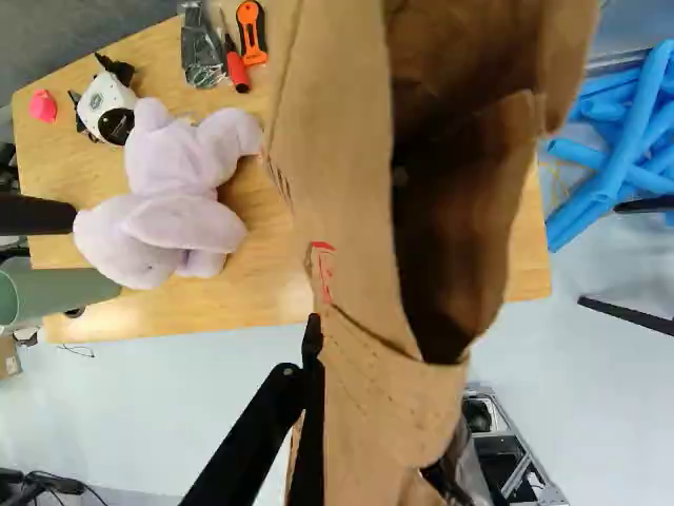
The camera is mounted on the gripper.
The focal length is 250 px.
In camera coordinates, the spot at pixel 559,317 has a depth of 102 cm.
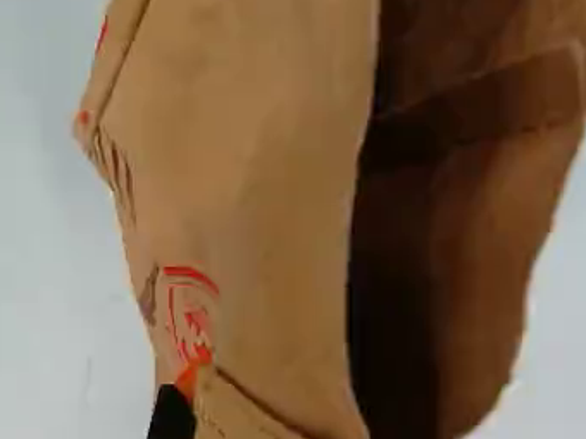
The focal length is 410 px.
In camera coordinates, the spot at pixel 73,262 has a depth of 61 cm.
